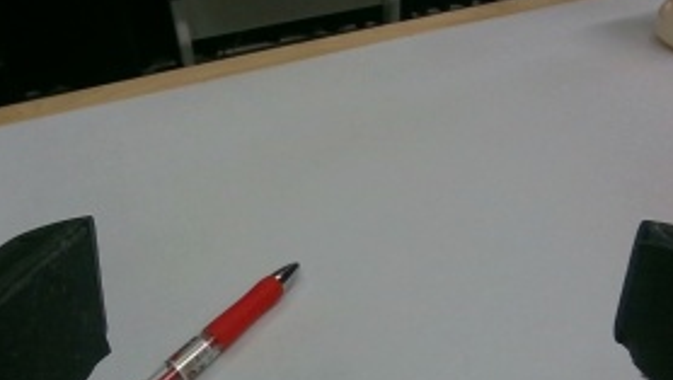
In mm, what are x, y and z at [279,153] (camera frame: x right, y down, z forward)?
(-37, -23, 339)

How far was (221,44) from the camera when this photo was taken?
1.956 m

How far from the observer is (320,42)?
0.568 metres

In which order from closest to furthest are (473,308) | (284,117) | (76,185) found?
(473,308)
(76,185)
(284,117)

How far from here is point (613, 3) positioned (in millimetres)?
562

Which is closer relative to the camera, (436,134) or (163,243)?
(163,243)

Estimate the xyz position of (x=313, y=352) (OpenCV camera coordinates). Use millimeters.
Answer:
(-9, 65, 207)

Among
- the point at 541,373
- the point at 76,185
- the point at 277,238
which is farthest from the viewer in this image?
the point at 76,185

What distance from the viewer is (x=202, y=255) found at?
25.9 cm

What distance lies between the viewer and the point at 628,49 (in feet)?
1.498

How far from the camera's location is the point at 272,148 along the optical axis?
34.4cm

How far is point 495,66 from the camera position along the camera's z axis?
439 mm

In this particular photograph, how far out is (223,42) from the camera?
1957mm

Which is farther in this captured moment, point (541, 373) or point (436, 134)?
point (436, 134)

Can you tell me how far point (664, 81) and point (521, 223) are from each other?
8.72 inches

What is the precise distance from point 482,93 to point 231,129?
0.187 m

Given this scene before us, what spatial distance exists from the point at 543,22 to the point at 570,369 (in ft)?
1.355

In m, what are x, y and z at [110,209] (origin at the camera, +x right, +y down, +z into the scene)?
(-0.130, 0.011, 0.296)

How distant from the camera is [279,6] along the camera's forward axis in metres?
1.817

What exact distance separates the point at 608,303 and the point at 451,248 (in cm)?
7.0

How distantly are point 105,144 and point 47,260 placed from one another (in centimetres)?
31.7

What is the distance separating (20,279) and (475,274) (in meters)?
0.204

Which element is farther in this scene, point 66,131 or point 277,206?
point 66,131
